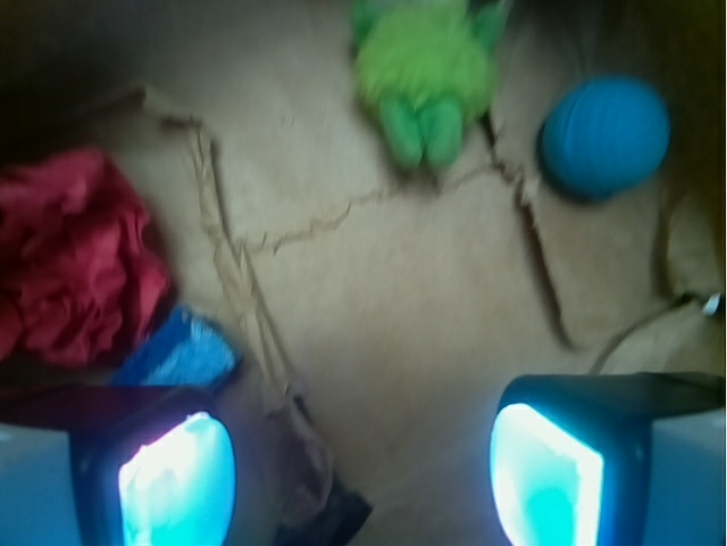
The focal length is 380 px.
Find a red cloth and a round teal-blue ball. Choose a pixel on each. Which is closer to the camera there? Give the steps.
Red cloth: at (69, 267), depth ≈ 8.4 cm
Round teal-blue ball: at (602, 135), depth ≈ 11.9 cm
Compare the depths: 8.4 < 11.9
Closer: red cloth
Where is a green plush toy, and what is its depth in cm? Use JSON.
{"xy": [426, 74], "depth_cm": 10.8}
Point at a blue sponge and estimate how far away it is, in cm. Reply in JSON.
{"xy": [183, 353], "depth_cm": 9.4}
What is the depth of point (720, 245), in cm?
13.0
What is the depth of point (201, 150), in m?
0.119
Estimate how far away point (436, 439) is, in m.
0.134
